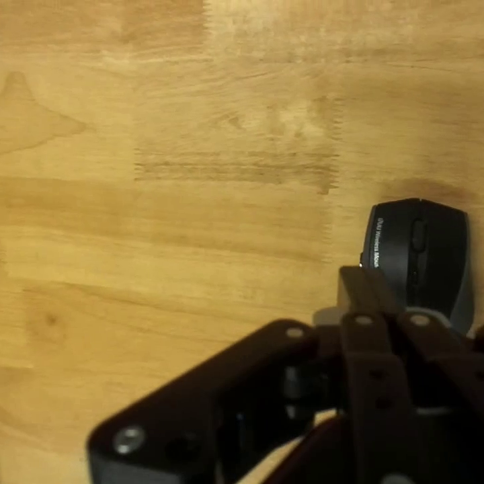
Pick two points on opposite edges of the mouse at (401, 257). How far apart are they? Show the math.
True size ≈ 6.2 cm
Endpoints: (363, 249), (472, 274)
Apparent size = √((472 - 363)² + (274 - 249)²) = 112 px
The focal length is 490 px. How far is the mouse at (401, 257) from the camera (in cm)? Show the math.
Depth = focal length × true size / apparent size = 490 × 6.2 / 112 = 27.1 cm
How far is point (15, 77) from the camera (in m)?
0.336
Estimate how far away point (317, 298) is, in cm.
32.6
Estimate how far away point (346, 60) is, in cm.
28.4
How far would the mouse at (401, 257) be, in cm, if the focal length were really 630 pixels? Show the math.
Depth = focal length × true size / apparent size = 630 × 6.2 / 112 = 34.9 cm
